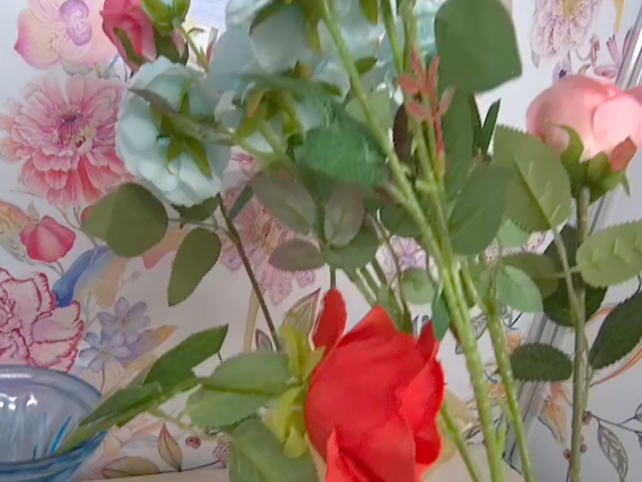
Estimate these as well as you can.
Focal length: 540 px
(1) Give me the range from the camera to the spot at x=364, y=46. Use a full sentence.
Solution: The distance from the camera to the spot at x=364, y=46 is 23.0 centimetres.
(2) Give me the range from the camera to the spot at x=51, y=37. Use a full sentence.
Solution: The distance from the camera to the spot at x=51, y=37 is 45.9 centimetres.
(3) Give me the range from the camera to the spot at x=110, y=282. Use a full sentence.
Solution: The distance from the camera to the spot at x=110, y=282 is 52.3 centimetres.
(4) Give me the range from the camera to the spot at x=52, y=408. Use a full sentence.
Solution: The distance from the camera to the spot at x=52, y=408 is 29.9 centimetres.
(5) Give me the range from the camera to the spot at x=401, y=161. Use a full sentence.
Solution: The distance from the camera to the spot at x=401, y=161 is 23.5 centimetres.
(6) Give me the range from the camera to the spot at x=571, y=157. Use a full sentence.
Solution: The distance from the camera to the spot at x=571, y=157 is 29.9 centimetres.
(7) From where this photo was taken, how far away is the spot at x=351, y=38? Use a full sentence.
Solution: The camera sees the spot at x=351, y=38 at a depth of 22.7 centimetres.
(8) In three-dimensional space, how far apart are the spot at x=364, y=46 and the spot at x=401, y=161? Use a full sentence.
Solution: The real-world distance between the spot at x=364, y=46 and the spot at x=401, y=161 is approximately 4.5 centimetres.
